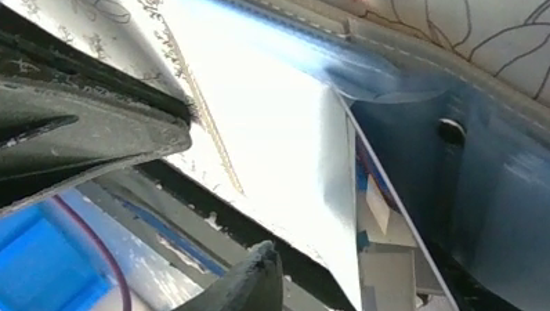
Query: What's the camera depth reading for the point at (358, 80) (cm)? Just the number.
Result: 10.5
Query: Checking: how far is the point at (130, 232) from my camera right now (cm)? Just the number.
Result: 43.0
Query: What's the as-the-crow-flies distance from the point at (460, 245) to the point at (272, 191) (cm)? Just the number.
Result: 6.7
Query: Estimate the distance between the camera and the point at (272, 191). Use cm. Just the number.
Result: 17.5
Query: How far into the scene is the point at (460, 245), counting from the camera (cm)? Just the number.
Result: 12.2
